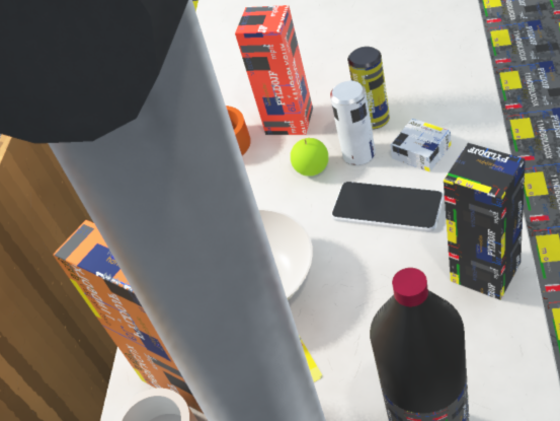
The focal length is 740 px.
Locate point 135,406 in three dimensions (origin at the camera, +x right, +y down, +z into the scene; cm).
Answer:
(-17.6, 23.8, 92.2)

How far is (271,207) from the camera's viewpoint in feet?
3.788

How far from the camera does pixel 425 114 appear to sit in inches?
48.07

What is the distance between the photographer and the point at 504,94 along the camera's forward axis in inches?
85.04

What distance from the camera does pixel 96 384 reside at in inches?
55.37

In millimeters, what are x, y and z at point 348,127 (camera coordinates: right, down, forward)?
(103, -125, 1112)

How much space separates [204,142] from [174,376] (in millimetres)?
610

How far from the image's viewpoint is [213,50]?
1468 millimetres

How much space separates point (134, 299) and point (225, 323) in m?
0.370

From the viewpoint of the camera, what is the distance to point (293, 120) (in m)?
1.228

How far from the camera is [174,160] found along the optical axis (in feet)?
1.055

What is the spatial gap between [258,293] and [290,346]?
0.072 m

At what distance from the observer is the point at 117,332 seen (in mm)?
883

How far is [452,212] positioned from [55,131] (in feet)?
2.196

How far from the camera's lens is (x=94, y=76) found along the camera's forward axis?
0.256 metres

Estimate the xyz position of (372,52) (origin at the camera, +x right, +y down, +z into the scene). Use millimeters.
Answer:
(142, -244, 1141)
